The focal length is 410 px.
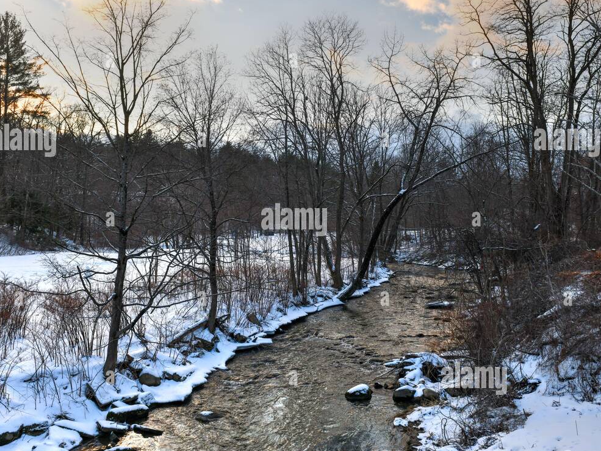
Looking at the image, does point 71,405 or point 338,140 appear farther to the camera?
point 338,140

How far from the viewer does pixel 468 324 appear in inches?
410

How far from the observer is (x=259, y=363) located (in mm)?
11040

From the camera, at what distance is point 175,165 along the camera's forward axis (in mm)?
9439

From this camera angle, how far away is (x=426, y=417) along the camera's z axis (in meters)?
7.37

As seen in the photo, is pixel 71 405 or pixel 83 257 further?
pixel 83 257

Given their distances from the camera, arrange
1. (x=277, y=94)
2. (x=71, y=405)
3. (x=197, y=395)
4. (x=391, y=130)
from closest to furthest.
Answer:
(x=71, y=405) < (x=197, y=395) < (x=277, y=94) < (x=391, y=130)

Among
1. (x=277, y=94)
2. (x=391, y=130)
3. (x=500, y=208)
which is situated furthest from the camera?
(x=391, y=130)

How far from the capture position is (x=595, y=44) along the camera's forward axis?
15.1 m

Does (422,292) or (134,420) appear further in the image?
(422,292)

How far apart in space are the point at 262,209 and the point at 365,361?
937 centimetres

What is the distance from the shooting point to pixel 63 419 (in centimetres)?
692

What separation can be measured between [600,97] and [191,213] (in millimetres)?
13688

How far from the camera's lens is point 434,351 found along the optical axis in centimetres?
1075

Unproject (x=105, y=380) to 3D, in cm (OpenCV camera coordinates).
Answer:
(-401, 319, 817)

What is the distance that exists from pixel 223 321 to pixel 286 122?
11.2m

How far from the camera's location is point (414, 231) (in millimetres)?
52189

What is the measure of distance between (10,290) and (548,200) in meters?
16.9

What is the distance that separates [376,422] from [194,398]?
12.9ft

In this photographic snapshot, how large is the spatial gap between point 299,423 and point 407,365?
3.72 metres

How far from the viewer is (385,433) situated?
22.7 feet

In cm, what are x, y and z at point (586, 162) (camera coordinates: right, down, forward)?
(1526, -332, 2231)

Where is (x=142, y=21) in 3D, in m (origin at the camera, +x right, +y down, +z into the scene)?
(-3.21, -4.11, 8.47)
